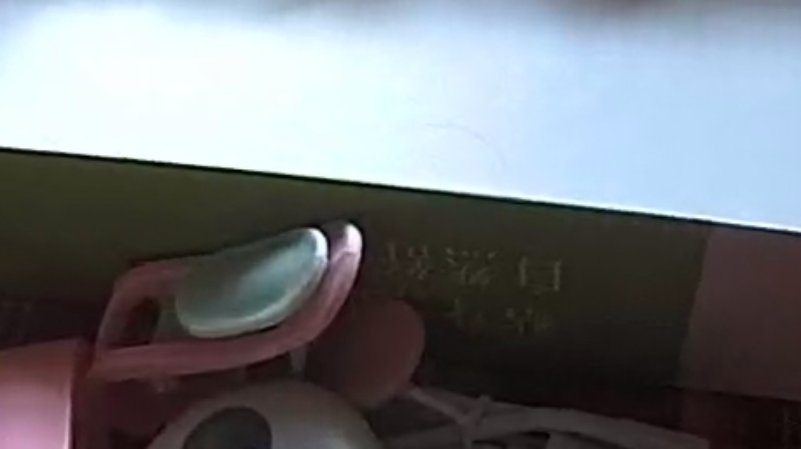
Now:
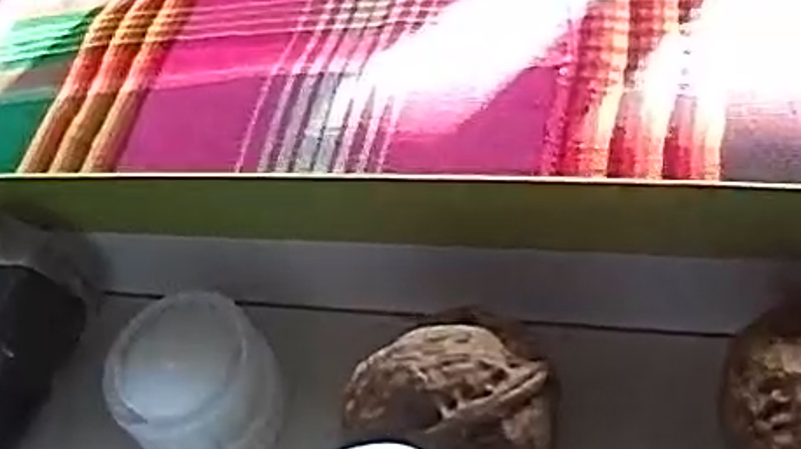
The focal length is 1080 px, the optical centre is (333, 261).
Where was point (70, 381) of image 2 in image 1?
out of view
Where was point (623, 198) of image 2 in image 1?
out of view
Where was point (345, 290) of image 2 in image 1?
out of view
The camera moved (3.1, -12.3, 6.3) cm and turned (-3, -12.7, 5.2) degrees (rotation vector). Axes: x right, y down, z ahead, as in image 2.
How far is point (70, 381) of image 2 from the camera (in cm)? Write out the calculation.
Match in image 1: out of view, so can't triangulate
Depth by eye ≈ 19.8 cm
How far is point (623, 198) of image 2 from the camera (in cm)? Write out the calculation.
Match in image 1: out of view, so can't triangulate
Depth by eye ≈ 14.1 cm
